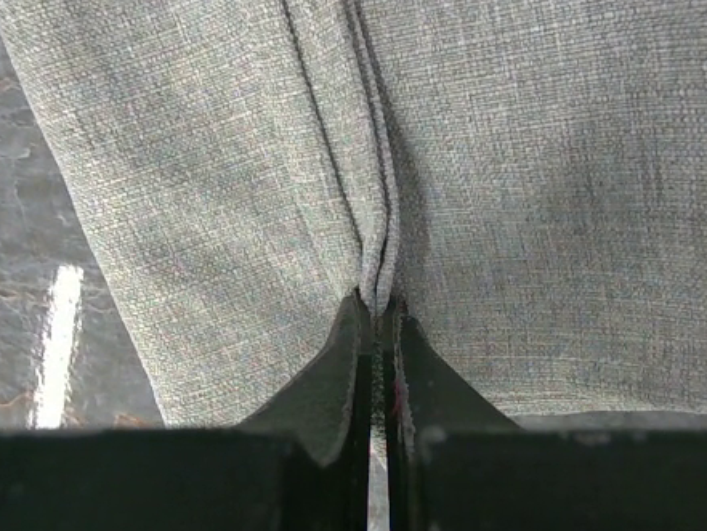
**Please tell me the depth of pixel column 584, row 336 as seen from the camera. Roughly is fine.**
14 centimeters

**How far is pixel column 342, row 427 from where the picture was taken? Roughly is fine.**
8 centimeters

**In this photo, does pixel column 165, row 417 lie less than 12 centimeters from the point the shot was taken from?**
no

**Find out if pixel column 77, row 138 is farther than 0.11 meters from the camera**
yes

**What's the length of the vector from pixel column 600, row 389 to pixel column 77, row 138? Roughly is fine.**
13 centimeters

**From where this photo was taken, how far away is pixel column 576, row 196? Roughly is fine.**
13 centimeters

